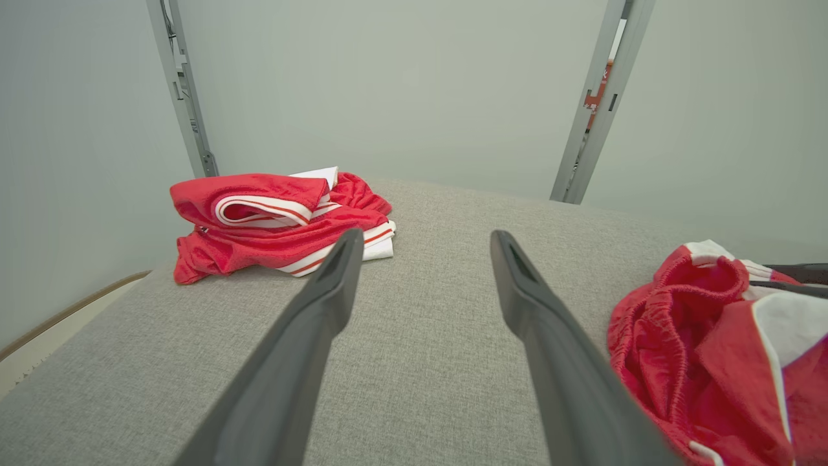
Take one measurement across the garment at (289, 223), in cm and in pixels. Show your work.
True size ≈ 18.7 cm
Endpoints: (193, 230), (386, 217)
Apparent size = √((386 − 193)² + (230 − 217)²) = 193 px
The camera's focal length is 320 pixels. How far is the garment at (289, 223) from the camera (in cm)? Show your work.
Distance = focal length × true size ÷ apparent size = 320 × 18.7 ÷ 193 = 31.0 cm
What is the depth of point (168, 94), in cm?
59.8
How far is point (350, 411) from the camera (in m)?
0.200
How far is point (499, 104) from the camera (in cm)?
69.1
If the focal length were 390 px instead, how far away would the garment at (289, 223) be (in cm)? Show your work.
Distance = focal length × true size ÷ apparent size = 390 × 18.7 ÷ 193 = 37.8 cm
